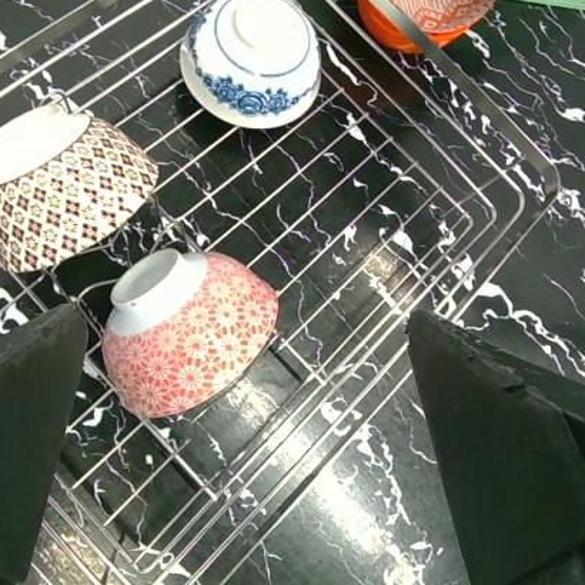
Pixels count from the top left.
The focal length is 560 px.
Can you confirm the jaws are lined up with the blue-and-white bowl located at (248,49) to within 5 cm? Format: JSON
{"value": false}
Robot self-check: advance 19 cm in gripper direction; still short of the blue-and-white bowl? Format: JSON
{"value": true}
